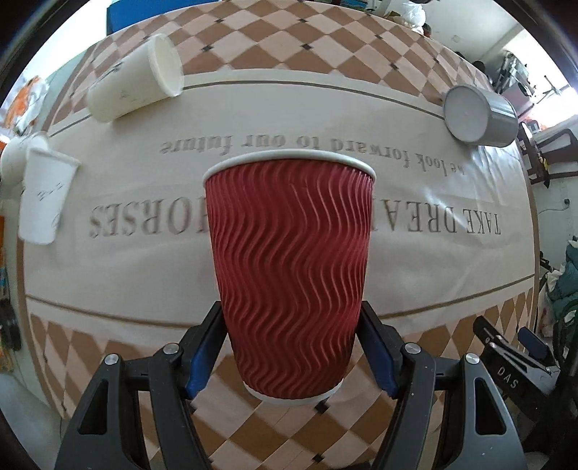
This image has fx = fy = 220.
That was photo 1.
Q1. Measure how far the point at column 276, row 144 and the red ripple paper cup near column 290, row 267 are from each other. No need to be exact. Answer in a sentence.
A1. It comes to 0.14 m.

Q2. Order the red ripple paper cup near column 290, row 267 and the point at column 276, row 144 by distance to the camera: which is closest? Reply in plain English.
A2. The red ripple paper cup near column 290, row 267, it seems.

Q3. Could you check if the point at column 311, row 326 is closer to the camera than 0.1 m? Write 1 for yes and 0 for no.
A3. 1

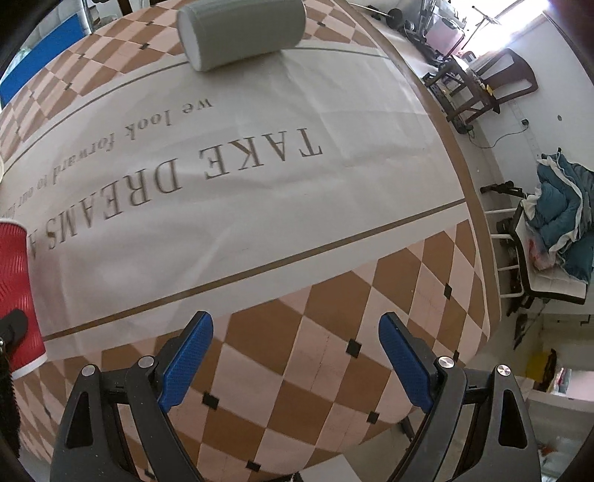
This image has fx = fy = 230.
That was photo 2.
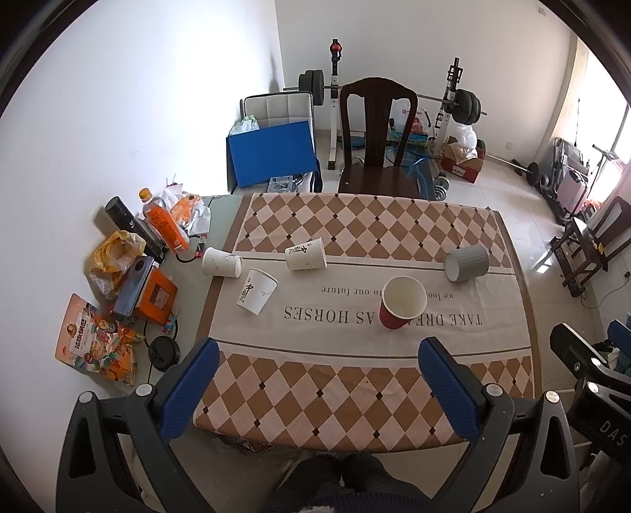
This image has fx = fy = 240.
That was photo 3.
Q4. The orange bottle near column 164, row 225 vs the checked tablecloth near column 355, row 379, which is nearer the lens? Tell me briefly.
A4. Going with the checked tablecloth.

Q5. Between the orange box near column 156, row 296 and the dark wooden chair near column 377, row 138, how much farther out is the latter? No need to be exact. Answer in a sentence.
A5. The dark wooden chair near column 377, row 138 sits 0.69 m further back.

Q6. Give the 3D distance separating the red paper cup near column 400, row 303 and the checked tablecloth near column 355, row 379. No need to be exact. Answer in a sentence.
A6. I get 0.18 m.

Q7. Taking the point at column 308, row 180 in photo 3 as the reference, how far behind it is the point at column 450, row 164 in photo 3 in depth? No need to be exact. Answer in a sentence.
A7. I'd say 0.63 m.

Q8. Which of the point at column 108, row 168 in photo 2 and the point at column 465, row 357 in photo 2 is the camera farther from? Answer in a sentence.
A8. It's the point at column 465, row 357 in photo 2.

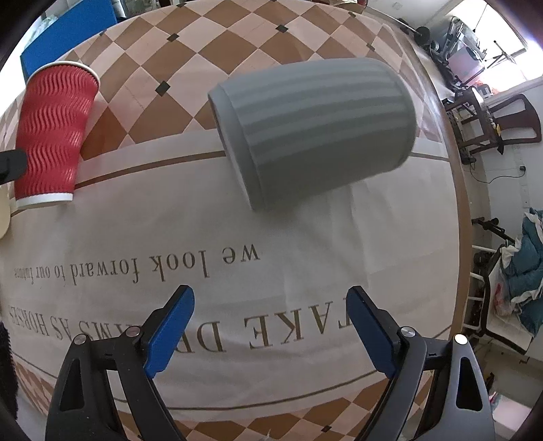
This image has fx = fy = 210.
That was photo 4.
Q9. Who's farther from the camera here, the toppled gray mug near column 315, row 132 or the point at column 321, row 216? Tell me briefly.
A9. The point at column 321, row 216, I'd say.

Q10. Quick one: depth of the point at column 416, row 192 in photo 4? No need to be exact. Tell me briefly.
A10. Roughly 0.18 m.

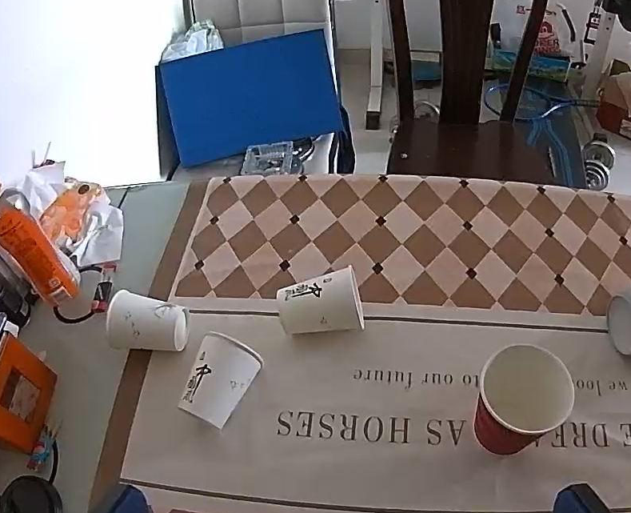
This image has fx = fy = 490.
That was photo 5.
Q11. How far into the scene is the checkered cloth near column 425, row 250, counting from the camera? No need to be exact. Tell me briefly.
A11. Looks like 0.64 m.

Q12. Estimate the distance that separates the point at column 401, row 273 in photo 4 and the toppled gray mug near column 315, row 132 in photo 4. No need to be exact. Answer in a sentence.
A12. My estimate is 0.16 m.

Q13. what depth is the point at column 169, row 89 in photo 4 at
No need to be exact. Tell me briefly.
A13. 0.14 m.

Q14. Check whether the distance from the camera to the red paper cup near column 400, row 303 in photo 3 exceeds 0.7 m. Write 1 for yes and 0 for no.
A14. 0

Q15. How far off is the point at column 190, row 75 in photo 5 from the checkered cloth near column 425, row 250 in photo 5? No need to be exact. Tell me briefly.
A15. Around 0.85 m, point to point.

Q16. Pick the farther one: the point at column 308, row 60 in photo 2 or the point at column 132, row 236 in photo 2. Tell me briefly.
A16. Looks like the point at column 308, row 60 in photo 2.

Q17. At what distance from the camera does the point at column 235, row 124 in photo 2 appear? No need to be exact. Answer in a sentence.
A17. It's about 0.16 m away.

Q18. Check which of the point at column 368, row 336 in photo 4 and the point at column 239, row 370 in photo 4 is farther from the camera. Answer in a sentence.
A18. My answer is the point at column 239, row 370 in photo 4.

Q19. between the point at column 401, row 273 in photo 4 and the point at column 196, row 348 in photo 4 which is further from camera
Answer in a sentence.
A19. The point at column 401, row 273 in photo 4 is more distant.

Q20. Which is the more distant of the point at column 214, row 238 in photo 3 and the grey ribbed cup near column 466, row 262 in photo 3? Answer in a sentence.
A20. My answer is the point at column 214, row 238 in photo 3.

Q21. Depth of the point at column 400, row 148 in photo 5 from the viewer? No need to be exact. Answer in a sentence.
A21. The camera is 1.30 m from the point at column 400, row 148 in photo 5.

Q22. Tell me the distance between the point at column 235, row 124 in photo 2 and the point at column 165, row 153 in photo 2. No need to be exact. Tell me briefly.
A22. Somewhere around 0.06 m.

